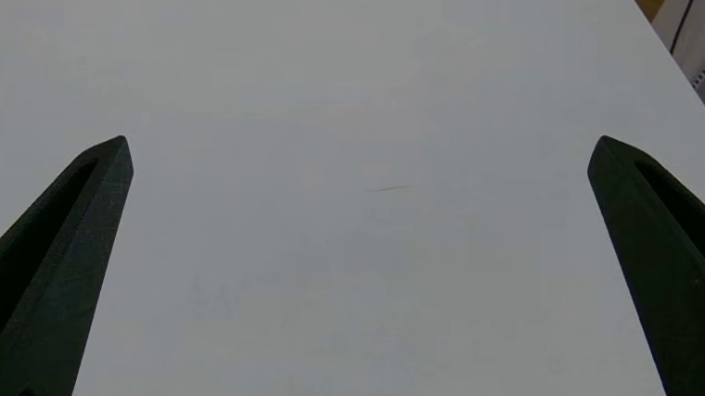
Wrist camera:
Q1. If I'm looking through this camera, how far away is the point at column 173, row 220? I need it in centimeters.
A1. 22.5

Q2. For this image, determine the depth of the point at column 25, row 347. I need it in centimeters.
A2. 7.7

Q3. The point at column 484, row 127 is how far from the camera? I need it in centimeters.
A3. 32.2

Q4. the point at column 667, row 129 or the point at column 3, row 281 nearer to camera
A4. point at column 3, row 281

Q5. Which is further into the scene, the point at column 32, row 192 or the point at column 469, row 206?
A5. point at column 469, row 206

